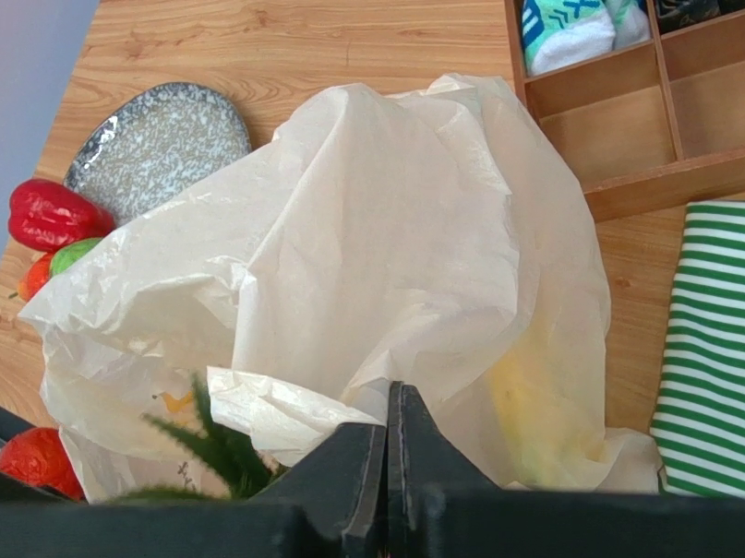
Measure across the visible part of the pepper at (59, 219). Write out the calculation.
Real span ≈ 6.2 cm
Opposite edges: (49, 251), (69, 190)
Apparent span = √((69 − 49)² + (251 − 190)²) = 64 px
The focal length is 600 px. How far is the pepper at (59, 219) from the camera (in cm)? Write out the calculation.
Depth = focal length × real span ÷ apparent span = 600 × 6.2 ÷ 64 = 58.1 cm
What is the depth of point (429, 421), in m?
0.12
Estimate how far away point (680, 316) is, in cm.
35.9
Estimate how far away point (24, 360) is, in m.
0.64
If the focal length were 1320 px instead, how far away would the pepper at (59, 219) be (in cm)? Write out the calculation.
Depth = focal length × real span ÷ apparent span = 1320 × 6.2 ÷ 64 = 127.9 cm
